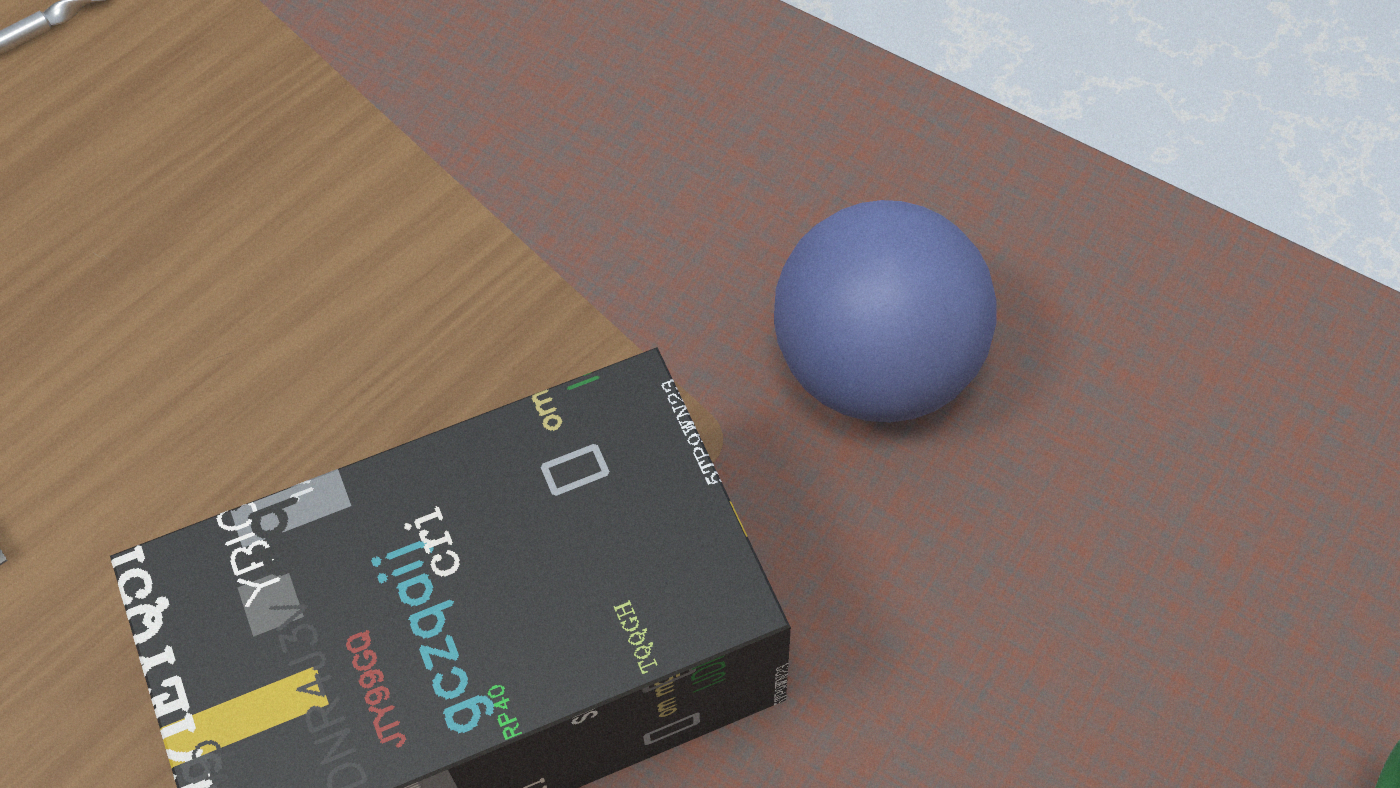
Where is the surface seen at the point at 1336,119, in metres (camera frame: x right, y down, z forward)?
(0.584, -0.252, 1.628)

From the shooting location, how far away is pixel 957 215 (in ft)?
1.933

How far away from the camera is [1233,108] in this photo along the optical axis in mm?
1637

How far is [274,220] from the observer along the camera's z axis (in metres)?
0.594

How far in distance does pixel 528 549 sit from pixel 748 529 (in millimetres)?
92

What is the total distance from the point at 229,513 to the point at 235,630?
1.32 inches

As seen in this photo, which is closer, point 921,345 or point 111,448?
point 921,345

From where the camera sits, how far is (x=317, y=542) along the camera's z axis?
0.471 meters

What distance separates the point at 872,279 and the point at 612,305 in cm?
10.7

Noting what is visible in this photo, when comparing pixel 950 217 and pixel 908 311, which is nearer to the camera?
pixel 908 311

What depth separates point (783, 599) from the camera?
0.528 meters

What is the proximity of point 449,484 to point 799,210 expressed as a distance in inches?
6.85

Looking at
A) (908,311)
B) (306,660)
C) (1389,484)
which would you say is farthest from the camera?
(1389,484)

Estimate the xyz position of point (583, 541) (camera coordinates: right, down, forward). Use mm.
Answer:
(-31, 39, 470)

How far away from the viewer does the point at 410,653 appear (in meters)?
0.457

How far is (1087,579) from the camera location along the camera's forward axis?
0.529 m

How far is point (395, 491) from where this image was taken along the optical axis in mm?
478

